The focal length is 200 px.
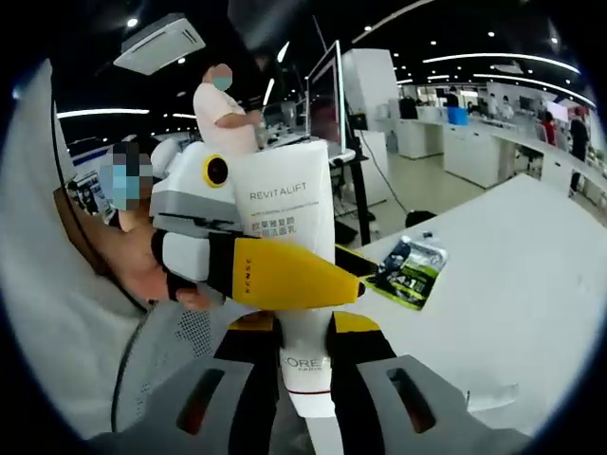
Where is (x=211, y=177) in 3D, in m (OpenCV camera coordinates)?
(-0.075, -0.037, 0.146)

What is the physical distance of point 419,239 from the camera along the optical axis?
15.10 inches

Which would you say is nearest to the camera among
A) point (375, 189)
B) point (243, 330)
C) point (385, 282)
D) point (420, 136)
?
point (243, 330)

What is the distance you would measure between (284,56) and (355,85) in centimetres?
174.6

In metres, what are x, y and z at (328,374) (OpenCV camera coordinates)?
(0.013, 0.086, 0.089)

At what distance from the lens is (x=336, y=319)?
0.303 feet

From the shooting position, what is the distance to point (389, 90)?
333.4 cm

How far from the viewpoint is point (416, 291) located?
27.8 cm

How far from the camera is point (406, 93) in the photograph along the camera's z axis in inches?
155.71

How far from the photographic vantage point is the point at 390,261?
35.5 centimetres

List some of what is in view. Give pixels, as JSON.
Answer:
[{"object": "white table", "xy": [513, 283]}]

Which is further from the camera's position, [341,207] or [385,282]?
[341,207]

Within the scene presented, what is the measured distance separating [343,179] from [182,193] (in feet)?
6.738

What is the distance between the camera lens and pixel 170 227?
12.1 centimetres

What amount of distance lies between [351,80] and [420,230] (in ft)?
14.838

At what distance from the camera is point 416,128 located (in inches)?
111.16

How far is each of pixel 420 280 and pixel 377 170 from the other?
5.861ft

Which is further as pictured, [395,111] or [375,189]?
[395,111]
